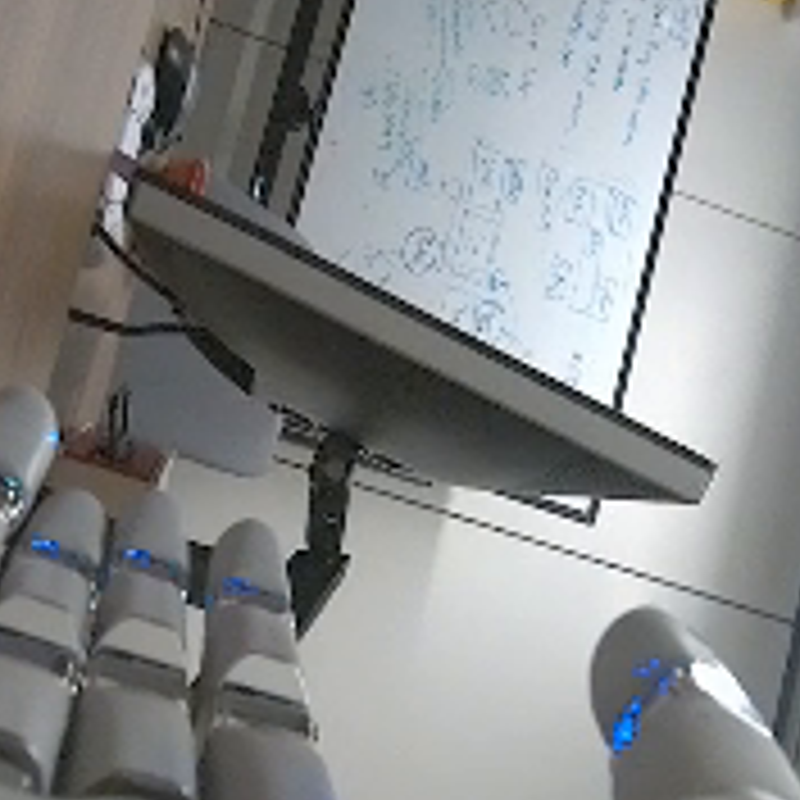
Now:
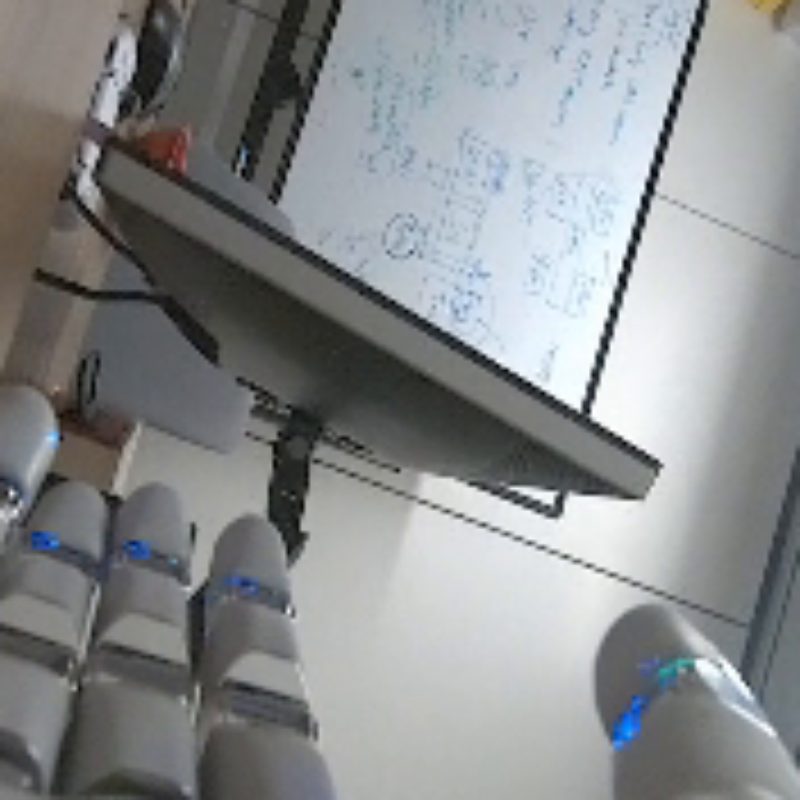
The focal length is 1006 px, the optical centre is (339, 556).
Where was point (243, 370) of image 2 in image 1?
[276, 395]
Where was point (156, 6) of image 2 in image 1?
[170, 39]
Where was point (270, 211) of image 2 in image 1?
[289, 230]
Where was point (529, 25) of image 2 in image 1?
[537, 32]
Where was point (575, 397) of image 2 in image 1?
[603, 395]
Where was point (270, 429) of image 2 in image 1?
[302, 453]
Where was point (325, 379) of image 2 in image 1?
[357, 397]
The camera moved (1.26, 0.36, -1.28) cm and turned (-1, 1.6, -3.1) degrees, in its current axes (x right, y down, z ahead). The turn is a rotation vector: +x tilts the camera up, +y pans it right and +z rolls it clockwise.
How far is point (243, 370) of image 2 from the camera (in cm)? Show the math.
In image 1: (276, 395)
Lens distortion: small, but non-square pixels can throw off triangulation
Depth by eye ≈ 71.1 cm
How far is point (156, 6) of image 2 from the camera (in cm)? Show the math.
In image 1: (170, 39)
Lens distortion: small, but non-square pixels can throw off triangulation
Depth by eye ≈ 102.0 cm
